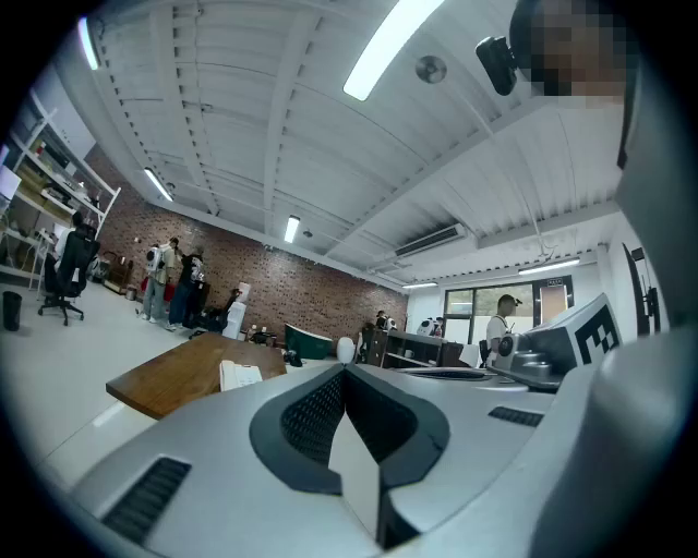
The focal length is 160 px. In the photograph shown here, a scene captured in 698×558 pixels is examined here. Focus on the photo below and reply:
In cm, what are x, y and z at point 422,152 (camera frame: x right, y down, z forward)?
(80.1, -136.9, 144.3)

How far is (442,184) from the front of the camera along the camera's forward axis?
69.77 inches

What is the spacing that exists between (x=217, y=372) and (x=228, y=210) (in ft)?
14.115

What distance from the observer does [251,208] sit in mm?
3193

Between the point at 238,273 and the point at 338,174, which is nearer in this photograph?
the point at 338,174

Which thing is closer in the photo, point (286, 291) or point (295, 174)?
point (295, 174)

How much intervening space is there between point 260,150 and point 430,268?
180.02 inches

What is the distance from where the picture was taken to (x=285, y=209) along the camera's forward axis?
10.062 ft

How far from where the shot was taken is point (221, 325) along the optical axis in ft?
8.170

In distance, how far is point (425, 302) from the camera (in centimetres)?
516.6

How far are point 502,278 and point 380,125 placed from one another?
453.0 centimetres

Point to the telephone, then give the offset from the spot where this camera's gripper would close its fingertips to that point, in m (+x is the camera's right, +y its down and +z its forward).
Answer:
[241,374], offset (-0.415, 0.315, 0.397)

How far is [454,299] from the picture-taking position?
14.984ft

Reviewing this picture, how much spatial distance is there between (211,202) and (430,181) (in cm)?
443.8

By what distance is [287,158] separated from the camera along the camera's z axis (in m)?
1.858

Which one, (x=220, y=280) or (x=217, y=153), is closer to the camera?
(x=217, y=153)

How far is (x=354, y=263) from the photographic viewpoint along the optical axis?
483.2 centimetres

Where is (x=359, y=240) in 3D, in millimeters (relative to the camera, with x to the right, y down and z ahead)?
(236, -843, 3643)
